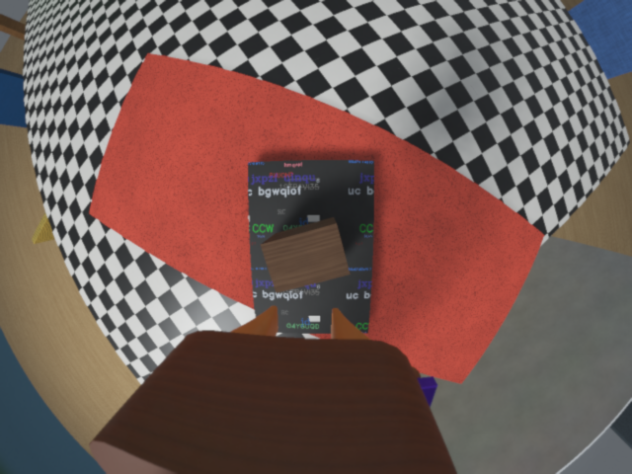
In terms of distance to the camera, which is greater: the block at (305, 255) or the point at (409, 181)? Answer in JSON.
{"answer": "point at (409, 181)"}
Depth of the point at (134, 185) from the viewer? I need it in cm. Answer in JSON.
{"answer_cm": 29.3}
How much distance separates the camera from the point at (151, 306)? I need it in cm. Answer in JSON.
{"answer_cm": 32.3}
Judge whether the book at (305, 203) lies more than 18 cm away from the camera. Answer in JSON.
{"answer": true}
The point at (470, 167) to the point at (80, 348), how far? I need it in cm. Answer in JSON.
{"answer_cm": 257.9}
